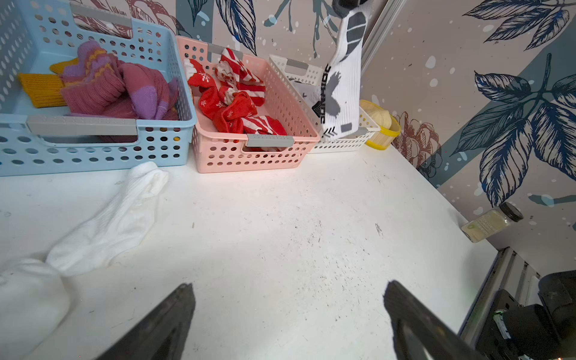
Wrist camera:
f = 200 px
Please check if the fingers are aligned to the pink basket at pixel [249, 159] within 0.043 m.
no
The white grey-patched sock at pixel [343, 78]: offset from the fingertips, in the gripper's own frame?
0.097 m right; 0.071 m up; 0.318 m forward
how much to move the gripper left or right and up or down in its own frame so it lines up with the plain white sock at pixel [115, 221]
0.181 m left; 0.048 m down
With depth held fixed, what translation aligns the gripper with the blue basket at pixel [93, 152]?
0.225 m left; 0.005 m up
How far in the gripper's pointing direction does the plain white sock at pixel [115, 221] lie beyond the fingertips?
0.107 m
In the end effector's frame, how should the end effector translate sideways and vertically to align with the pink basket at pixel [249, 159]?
0.061 m left; 0.040 m down
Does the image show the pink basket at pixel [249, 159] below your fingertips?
no
